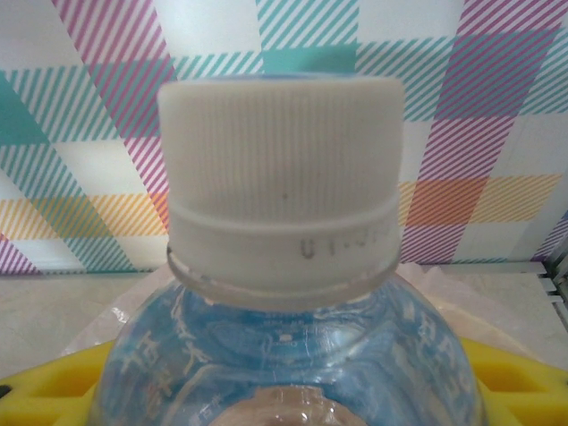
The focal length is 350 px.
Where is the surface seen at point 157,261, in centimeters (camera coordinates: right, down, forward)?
(-21.0, 8.1, 58.2)

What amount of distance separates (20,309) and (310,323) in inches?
25.91

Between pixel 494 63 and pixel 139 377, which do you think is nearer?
pixel 139 377

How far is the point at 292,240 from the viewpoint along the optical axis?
0.213ft

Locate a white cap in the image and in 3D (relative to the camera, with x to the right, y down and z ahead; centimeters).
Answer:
[284, 223], at (0.0, 0.2, 6.4)

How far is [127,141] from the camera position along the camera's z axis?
1.326 feet

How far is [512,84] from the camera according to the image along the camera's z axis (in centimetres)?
34.7

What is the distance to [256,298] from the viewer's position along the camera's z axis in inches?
2.67

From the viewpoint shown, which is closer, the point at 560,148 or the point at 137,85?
the point at 137,85

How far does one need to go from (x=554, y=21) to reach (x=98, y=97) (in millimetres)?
433

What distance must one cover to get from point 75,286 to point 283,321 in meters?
0.620

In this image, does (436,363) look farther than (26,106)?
No

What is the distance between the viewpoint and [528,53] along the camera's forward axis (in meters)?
0.325

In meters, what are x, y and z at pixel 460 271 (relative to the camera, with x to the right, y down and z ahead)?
(0.275, 0.091, 0.548)

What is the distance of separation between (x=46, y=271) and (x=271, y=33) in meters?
0.569

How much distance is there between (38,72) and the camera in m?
0.343

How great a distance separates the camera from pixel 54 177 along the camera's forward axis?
0.447 m

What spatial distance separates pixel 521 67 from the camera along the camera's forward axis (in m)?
0.335
